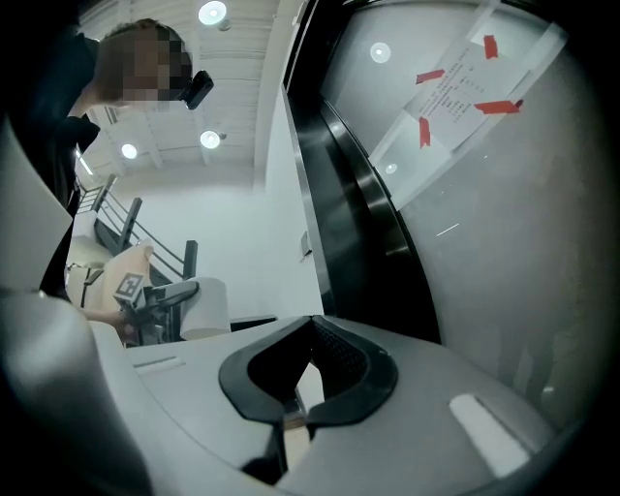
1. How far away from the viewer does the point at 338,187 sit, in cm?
50.1 cm, roughly.
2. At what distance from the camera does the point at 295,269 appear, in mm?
About 852 mm.
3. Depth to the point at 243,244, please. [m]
Approximately 3.510 m.
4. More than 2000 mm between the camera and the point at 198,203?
yes
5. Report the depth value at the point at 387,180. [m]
That's 0.420 m.
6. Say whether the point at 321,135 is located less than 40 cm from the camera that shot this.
no
